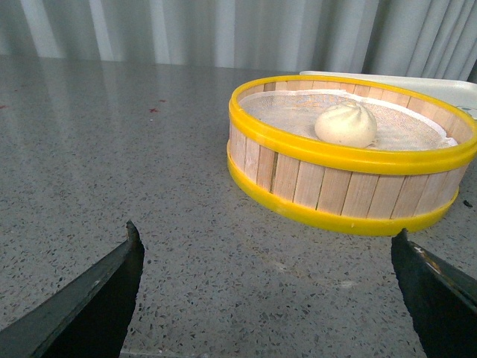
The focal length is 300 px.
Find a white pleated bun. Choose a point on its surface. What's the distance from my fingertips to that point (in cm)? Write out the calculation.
Where the fingertips would meet: at (264, 245), depth ≈ 10.2 cm
White pleated bun: at (346, 124), depth ≈ 27.1 cm
Ahead = object depth - fingertip depth = 27.1 - 10.2 = 16.9 cm
Right of the fingertips ≈ 9.0 cm
Down from the fingertips ≈ -7.5 cm
Total distance = sqrt(ahead^2 + right^2 + down^2) = sqrt(16.9^2 + 9.0^2 + (-7.5)^2) = 20.6 cm
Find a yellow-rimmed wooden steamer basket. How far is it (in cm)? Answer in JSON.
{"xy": [328, 186], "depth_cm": 20.8}
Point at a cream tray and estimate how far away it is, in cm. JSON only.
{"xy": [455, 88], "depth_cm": 64.0}
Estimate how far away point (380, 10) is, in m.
0.66
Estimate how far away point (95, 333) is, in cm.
7.2
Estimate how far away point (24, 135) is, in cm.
34.6
